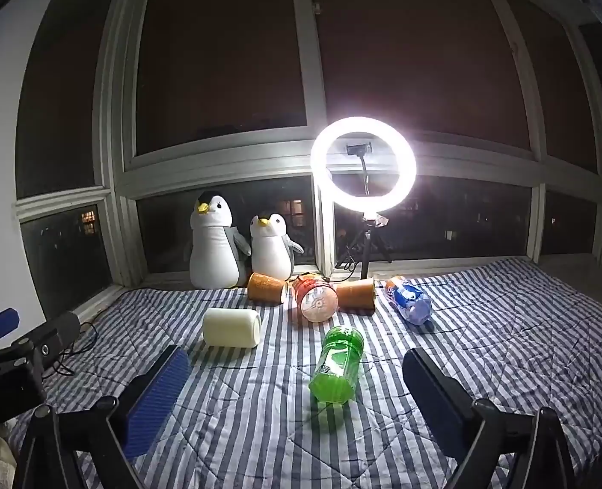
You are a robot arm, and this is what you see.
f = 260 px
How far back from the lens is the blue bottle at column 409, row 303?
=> I'd say 48.2 cm.
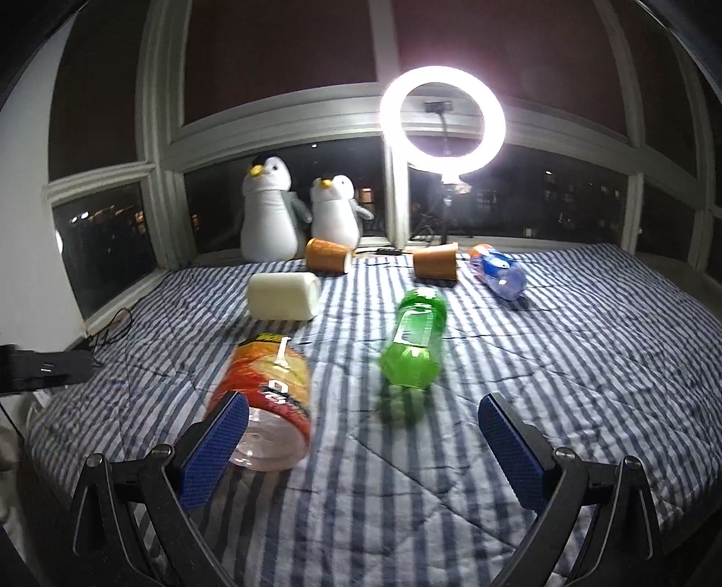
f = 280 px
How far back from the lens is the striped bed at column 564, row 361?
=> I'd say 28.3 cm.
